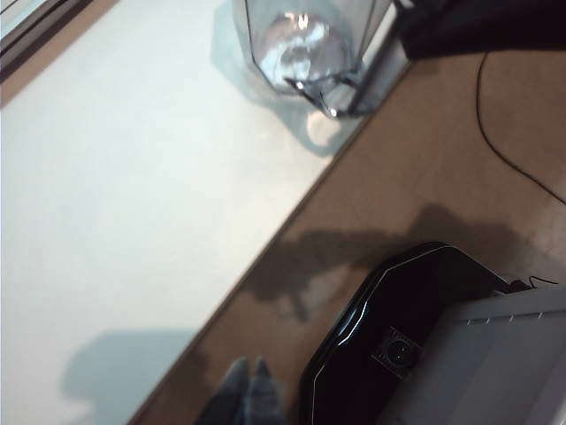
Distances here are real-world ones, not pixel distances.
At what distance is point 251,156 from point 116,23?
0.361 feet

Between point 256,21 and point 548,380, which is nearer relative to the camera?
point 256,21

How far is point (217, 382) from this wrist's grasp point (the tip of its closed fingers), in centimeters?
85.8

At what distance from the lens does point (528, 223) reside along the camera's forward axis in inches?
38.15

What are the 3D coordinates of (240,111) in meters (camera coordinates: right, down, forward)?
(-0.028, -0.057, 0.224)

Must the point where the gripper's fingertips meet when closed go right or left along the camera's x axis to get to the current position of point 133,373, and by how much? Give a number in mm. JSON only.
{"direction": "left", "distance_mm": 65}

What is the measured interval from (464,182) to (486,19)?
92.0 cm

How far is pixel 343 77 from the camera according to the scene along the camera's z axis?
22.2cm

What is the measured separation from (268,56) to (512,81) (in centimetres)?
103.2

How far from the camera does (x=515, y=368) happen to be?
17.71 inches

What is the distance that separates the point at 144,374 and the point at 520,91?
44.93 inches

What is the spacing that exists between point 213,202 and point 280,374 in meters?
0.755

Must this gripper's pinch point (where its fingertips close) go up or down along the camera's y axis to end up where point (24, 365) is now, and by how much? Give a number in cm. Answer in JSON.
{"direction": "down", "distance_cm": 3.4}

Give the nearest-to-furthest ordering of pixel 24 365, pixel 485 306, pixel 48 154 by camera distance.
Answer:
pixel 24 365 → pixel 48 154 → pixel 485 306

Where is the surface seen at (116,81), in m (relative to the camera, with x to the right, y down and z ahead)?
(-0.096, -0.073, 0.223)

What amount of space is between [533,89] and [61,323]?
1183mm

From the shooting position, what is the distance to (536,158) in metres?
1.003

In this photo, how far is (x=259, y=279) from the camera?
917 millimetres

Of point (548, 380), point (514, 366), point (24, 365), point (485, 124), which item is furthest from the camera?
point (485, 124)

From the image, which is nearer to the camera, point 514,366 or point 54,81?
point 54,81

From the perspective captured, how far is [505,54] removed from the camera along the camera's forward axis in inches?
41.67

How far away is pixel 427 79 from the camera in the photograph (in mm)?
1030

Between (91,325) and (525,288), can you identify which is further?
(525,288)

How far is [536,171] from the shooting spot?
996 millimetres

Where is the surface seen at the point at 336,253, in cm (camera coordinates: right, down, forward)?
(10.7, 9.3, 93.5)

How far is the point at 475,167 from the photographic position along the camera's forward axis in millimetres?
989

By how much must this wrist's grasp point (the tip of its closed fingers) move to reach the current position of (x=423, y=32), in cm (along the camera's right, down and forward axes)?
(5.5, -10.1, 4.5)
